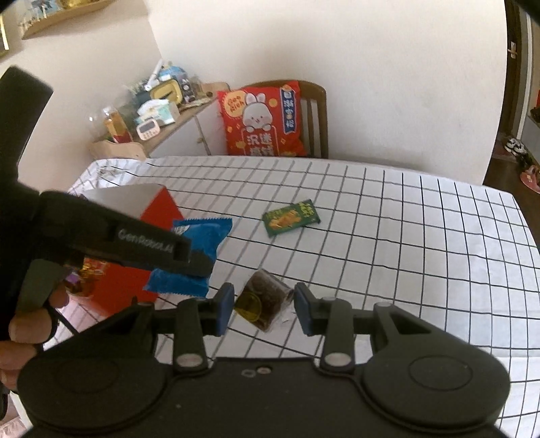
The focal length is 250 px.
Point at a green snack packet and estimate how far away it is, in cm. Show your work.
Location: (291, 218)
Endpoints: (264, 225), (316, 210)
Apparent size = sqrt((316 - 264)^2 + (225 - 210)^2) = 54 px
True size: about 8.7 cm
Distance = focal length * true size / apparent size = 250 * 8.7 / 54 = 40.3 cm
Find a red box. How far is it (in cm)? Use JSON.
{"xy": [162, 209], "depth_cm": 35.8}
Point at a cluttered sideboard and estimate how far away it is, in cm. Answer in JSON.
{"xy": [152, 115], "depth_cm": 78.7}
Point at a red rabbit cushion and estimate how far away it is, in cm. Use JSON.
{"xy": [263, 125], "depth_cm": 96.7}
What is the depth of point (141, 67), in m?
0.901
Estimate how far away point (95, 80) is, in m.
0.706
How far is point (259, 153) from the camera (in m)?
1.045
